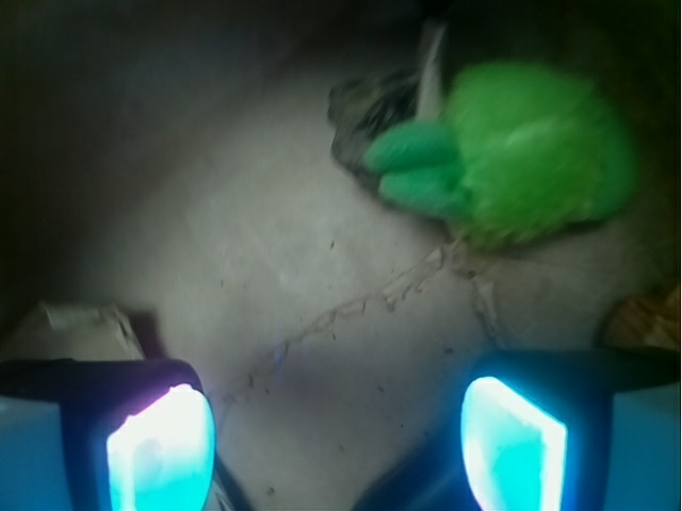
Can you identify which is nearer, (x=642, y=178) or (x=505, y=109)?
(x=505, y=109)

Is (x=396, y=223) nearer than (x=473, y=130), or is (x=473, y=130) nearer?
(x=473, y=130)

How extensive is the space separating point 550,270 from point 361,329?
6.4 cm

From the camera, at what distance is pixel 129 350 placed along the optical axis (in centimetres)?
11.5

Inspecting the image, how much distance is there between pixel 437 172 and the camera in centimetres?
7.8

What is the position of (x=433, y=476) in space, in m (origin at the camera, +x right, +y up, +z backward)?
(0.035, -0.069, -0.109)

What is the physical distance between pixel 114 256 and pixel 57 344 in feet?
0.122

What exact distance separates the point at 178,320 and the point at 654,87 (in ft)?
0.550

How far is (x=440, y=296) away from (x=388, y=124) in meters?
0.058

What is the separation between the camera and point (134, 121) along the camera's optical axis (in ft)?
0.365

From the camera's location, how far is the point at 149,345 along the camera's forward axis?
0.122m

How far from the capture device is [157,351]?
0.398ft

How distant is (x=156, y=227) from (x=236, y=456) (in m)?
0.084

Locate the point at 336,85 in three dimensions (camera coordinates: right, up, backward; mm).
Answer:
(4, 61, -120)

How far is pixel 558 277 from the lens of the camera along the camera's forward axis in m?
0.109

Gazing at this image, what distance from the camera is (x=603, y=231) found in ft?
0.355

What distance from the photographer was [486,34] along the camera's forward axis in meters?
0.104

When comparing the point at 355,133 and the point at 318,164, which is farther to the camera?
the point at 318,164

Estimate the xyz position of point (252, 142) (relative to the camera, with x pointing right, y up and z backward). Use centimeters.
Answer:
(-2.5, 4.1, -12.2)

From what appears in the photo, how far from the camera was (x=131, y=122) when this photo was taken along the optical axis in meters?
0.111

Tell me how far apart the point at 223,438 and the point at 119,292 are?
0.063 metres
